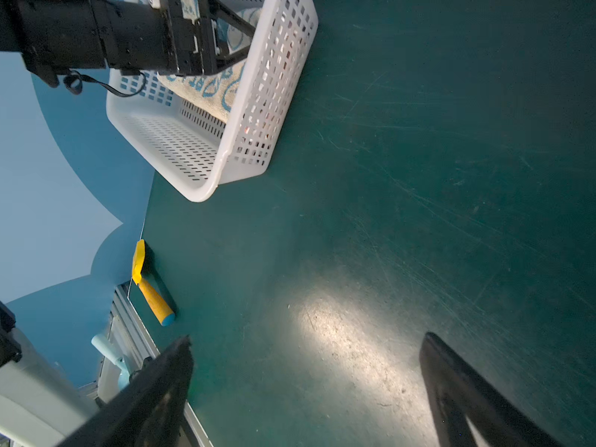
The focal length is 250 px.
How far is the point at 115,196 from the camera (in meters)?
0.55

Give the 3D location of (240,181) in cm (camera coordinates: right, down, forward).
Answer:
(-8.5, -5.9, 37.1)

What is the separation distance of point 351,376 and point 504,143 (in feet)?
0.80

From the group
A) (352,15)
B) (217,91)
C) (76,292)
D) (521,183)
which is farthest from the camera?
(76,292)

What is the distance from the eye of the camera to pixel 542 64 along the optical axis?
17.6 cm

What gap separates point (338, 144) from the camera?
0.27 meters

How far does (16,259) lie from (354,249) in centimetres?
63.6

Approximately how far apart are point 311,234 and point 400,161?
12.1cm

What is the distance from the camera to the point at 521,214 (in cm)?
18.5

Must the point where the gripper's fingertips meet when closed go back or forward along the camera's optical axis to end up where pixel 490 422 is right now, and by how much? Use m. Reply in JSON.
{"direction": "back", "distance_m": 0.033}

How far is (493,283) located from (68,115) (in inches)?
25.76

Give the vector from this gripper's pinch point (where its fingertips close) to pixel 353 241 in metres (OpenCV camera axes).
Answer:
(0.059, -0.028, 0.168)

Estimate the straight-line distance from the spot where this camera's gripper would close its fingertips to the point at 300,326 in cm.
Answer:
22.1

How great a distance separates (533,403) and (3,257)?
77.2 cm

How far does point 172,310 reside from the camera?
0.49 meters

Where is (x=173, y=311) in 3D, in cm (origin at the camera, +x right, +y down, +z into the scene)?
(-23.5, 15.5, 48.4)

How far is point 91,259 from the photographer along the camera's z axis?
0.58 m

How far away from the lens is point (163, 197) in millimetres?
512

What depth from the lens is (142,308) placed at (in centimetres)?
56.7

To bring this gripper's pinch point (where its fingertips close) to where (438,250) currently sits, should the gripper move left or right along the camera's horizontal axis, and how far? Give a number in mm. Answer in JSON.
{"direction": "right", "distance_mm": 122}

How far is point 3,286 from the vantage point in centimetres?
49.3

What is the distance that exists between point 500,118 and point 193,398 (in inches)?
21.56

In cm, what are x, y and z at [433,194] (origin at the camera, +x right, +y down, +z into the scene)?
(12.0, -2.5, 22.0)

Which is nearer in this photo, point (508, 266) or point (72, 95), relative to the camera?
point (508, 266)

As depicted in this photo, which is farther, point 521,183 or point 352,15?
point 352,15

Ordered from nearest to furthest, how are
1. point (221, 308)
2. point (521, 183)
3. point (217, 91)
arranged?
point (521, 183), point (217, 91), point (221, 308)

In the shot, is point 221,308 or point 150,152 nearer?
point 150,152
